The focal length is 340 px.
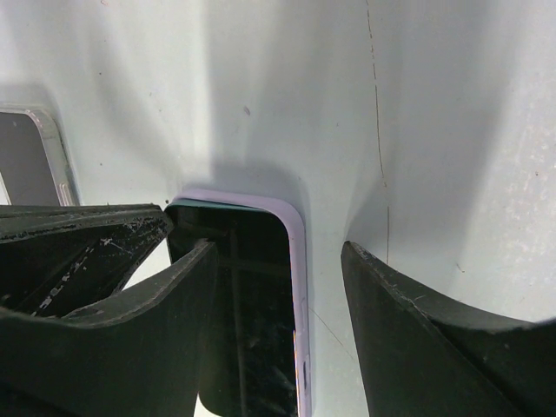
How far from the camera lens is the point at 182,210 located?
17.1cm

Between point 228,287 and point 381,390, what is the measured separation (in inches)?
4.00

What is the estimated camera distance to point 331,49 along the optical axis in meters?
0.13

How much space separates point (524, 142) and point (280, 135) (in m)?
0.09

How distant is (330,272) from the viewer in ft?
0.52

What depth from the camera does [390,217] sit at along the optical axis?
0.14 m

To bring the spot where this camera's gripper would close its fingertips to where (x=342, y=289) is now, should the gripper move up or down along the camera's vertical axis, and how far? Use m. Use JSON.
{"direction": "down", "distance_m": 0.025}

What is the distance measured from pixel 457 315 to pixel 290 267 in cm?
9.3

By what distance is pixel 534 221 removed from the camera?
0.12 metres

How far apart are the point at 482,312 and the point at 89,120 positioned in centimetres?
21.8

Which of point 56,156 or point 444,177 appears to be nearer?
point 444,177

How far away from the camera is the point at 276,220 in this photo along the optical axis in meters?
0.15

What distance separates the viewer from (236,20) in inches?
5.56

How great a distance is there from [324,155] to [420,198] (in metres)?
0.04

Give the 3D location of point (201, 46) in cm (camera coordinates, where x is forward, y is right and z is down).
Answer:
(15.3, -3.6, -7.0)

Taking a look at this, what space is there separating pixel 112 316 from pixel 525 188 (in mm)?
129

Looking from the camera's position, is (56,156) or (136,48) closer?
(136,48)

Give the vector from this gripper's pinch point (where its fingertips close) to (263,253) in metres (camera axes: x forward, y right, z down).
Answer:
(0.009, -0.007, 0.007)

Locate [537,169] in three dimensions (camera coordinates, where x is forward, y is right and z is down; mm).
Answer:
(110, 85, -11)

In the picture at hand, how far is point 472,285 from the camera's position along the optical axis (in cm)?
13.1

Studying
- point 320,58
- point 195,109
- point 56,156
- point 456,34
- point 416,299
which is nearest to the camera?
point 416,299

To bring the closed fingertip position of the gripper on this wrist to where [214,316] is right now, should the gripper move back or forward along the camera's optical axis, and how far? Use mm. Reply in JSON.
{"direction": "forward", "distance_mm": 38}

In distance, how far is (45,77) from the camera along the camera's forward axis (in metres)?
0.21

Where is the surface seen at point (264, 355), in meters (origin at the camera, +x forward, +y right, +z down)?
(0.182, -0.009, 0.084)

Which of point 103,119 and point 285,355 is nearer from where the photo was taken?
point 285,355

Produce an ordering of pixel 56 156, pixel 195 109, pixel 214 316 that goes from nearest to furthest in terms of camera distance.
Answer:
1. pixel 195 109
2. pixel 214 316
3. pixel 56 156

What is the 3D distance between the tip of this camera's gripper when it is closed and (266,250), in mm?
11
